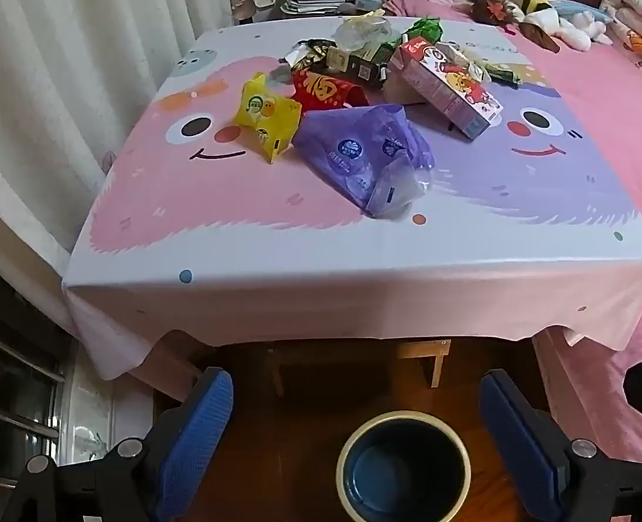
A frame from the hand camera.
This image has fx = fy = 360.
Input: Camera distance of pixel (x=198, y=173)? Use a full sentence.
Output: In this image, the depth of pixel (x=198, y=173) is roughly 0.377 m.
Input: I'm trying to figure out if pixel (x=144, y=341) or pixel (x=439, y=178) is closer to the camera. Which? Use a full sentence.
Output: Comparing pixel (x=144, y=341) with pixel (x=439, y=178), the nearer to the camera is pixel (x=439, y=178).
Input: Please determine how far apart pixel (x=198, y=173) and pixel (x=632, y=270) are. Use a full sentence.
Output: A straight line from pixel (x=198, y=173) to pixel (x=632, y=270) would be 0.489 m long.
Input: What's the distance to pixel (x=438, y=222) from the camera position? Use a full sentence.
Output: Measured from the camera, pixel (x=438, y=222) is 0.315 m away.
